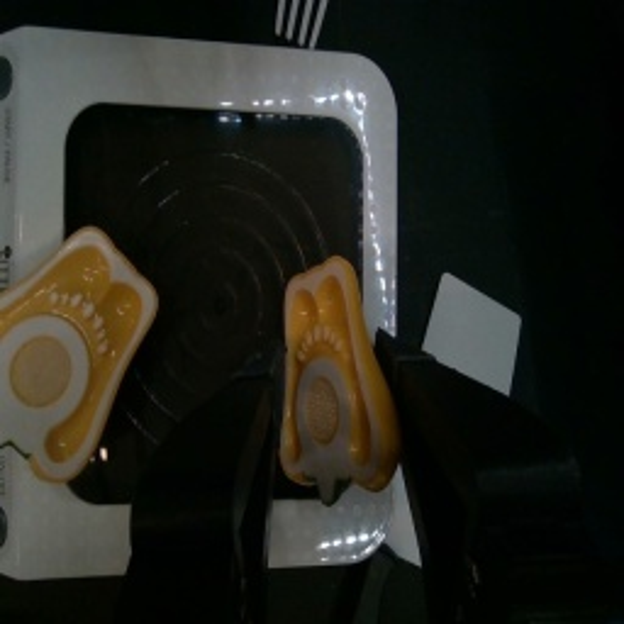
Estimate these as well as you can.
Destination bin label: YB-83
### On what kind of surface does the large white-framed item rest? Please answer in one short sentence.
It rests on a dark, nearly black surface.

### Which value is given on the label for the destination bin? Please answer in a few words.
YB-83

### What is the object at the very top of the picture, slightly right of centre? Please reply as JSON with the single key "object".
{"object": "fork"}

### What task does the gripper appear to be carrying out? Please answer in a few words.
Grasping a yellow toy pepper half

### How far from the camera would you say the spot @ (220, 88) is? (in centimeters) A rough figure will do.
Approximately 15 cm.

